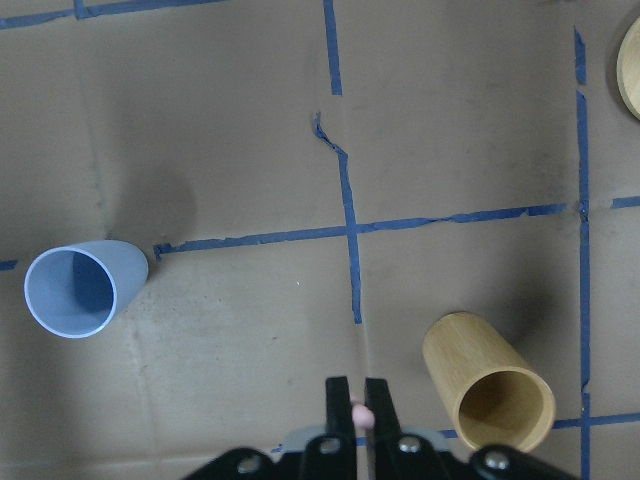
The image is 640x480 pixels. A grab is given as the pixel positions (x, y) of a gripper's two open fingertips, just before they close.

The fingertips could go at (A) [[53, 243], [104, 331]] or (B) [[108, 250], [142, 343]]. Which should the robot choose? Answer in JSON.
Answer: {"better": "A", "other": "finger_hits_object"}

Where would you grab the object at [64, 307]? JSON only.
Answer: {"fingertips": [[60, 240], [113, 327]]}

